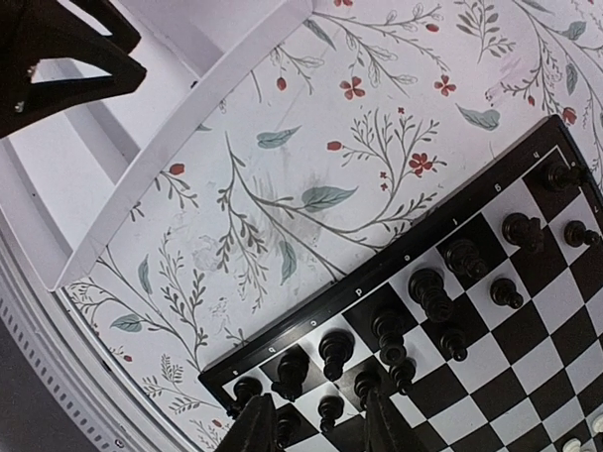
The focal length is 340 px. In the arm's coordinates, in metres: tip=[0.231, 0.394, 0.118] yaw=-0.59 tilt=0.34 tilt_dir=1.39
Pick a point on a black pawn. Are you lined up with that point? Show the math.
Black pawn: at (337, 344)
Going straight down, the gripper lands at: (340, 309)
Offset right in the image ≈ -0.001 m
Offset up in the image ≈ -0.019 m
Image right, in the arm's axes = (cos(yaw), sin(yaw)) = (cos(-0.59), sin(-0.59)) = (0.831, -0.556)
Image up, in the arm's axes = (-sin(yaw), cos(yaw)) = (0.556, 0.831)
Move = offset right × image right + offset up × image up = -0.001 × (0.831, -0.556) + (-0.019) × (0.556, 0.831) = (-0.011, -0.015) m
Target = tip + move = (0.231, 0.394) + (-0.011, -0.015) = (0.220, 0.379) m
Distance to move = √((-0.011)² + (-0.015)²) = 0.019 m
Lined up (within 0.02 m)? 0.019 < 0.02, so yes
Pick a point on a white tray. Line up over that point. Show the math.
White tray: at (72, 173)
Going straight down, the gripper lands at: (340, 309)
Offset right in the image ≈ -0.202 m
Offset up in the image ≈ 0.089 m
Image right, in the arm's axes = (cos(yaw), sin(yaw)) = (cos(-0.59), sin(-0.59)) = (0.831, -0.556)
Image up, in the arm's axes = (-sin(yaw), cos(yaw)) = (0.556, 0.831)
Move = offset right × image right + offset up × image up = -0.202 × (0.831, -0.556) + 0.089 × (0.556, 0.831) = (-0.118, 0.186) m
Target = tip + move = (0.231, 0.394) + (-0.118, 0.186) = (0.113, 0.580) m
Distance to move = √((-0.118)² + 0.186²) = 0.220 m
Lined up before moving (within 0.02 m)? 0.220 ≥ 0.02, so no
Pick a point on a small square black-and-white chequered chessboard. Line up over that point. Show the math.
Small square black-and-white chequered chessboard: at (544, 369)
Going straight down, the gripper lands at: (340, 309)
Offset right in the image ≈ 0.135 m
Offset up in the image ≈ -0.047 m
Image right, in the arm's axes = (cos(yaw), sin(yaw)) = (cos(-0.59), sin(-0.59)) = (0.831, -0.556)
Image up, in the arm's axes = (-sin(yaw), cos(yaw)) = (0.556, 0.831)
Move = offset right × image right + offset up × image up = 0.135 × (0.831, -0.556) + (-0.047) × (0.556, 0.831) = (0.086, -0.114) m
Target = tip + move = (0.231, 0.394) + (0.086, -0.114) = (0.317, 0.280) m
Distance to move = √(0.086² + (-0.114)²) = 0.143 m
Lined up before moving (within 0.02 m)? 0.143 ≥ 0.02, so no
